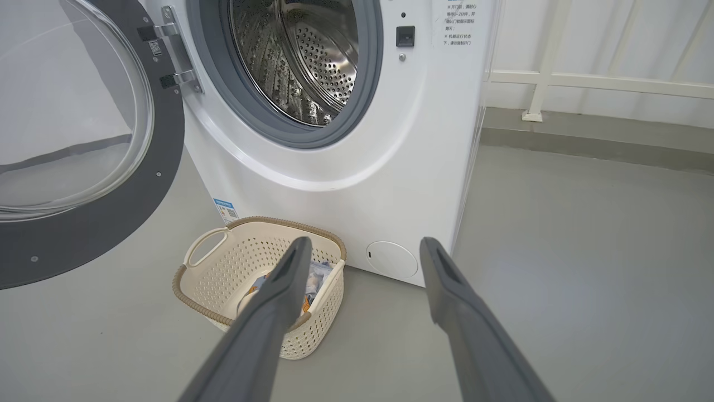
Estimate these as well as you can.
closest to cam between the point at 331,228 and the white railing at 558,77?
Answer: point at 331,228
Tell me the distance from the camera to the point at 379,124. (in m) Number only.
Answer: 0.384
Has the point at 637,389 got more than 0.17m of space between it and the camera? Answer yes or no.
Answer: yes
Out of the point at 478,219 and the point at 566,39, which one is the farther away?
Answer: point at 566,39
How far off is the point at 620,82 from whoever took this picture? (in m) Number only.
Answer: 0.809
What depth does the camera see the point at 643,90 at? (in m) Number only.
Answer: 0.795
